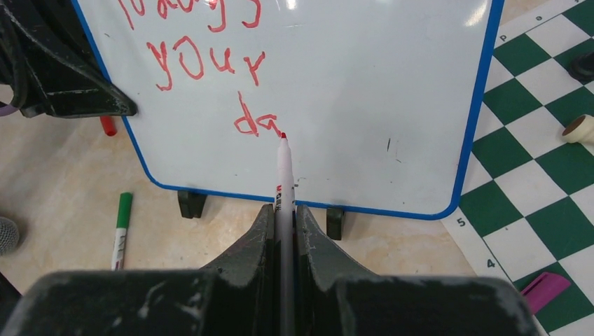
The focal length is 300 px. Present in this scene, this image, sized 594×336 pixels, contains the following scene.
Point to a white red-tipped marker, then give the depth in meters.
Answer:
(284,171), 0.160 meters

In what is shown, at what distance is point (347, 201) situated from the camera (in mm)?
254

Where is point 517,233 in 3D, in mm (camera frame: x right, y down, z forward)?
(174, 50, 236)

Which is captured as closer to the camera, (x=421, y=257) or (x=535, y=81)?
(x=421, y=257)

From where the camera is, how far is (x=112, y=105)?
273 mm

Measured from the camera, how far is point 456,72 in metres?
0.180

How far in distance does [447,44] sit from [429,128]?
53 mm

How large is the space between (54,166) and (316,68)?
0.412 meters

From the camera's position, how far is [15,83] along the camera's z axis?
0.783ft

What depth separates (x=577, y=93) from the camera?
0.260m

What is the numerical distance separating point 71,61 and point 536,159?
40.3 cm

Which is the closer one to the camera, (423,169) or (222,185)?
(423,169)

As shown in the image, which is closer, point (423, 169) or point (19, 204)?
point (423, 169)

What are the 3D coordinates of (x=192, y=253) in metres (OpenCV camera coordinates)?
(-0.108, 0.086, 0.311)

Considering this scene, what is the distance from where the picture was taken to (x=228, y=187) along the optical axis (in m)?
0.291

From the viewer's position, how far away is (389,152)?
0.220m

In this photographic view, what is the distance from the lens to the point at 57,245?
36.4cm

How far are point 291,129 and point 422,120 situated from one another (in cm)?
9.5
